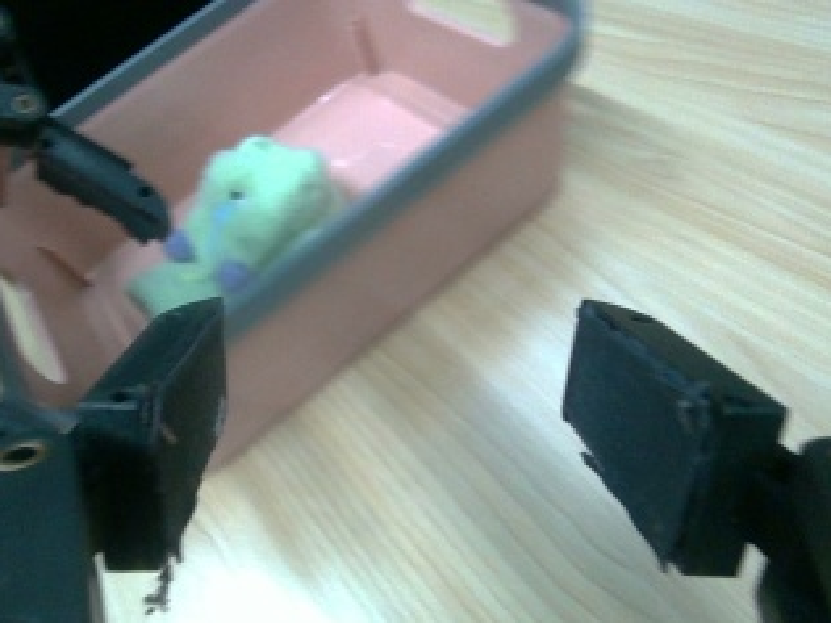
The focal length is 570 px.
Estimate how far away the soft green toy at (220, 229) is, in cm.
27.4
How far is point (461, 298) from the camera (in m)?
0.269
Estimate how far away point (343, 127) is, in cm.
35.5
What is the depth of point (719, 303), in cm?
23.1
